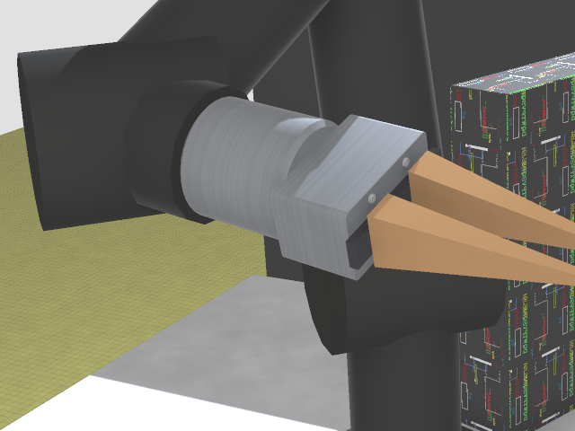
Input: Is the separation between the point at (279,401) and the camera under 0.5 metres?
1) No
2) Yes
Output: 1
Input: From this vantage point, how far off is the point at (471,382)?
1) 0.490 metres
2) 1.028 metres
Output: 2
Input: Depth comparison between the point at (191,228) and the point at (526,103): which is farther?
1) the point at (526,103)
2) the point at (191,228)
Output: 2
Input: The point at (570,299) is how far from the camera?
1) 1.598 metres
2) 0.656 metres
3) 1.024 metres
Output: 3
